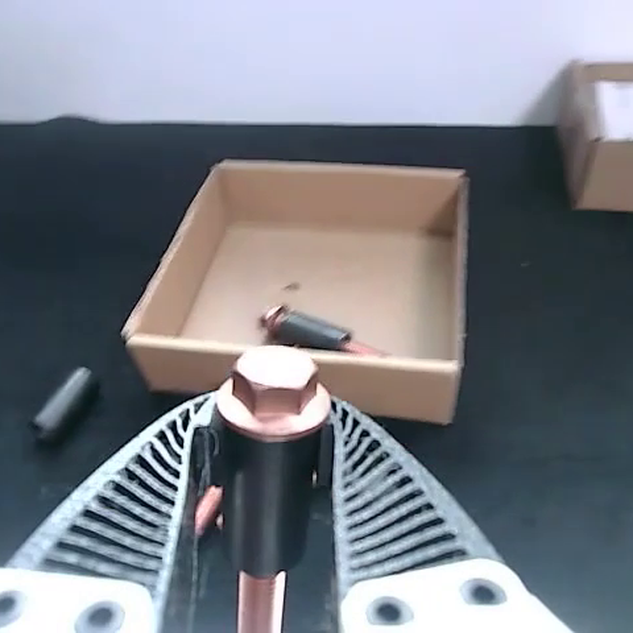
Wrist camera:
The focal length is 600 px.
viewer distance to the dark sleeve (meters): 0.318
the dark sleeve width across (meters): 0.018
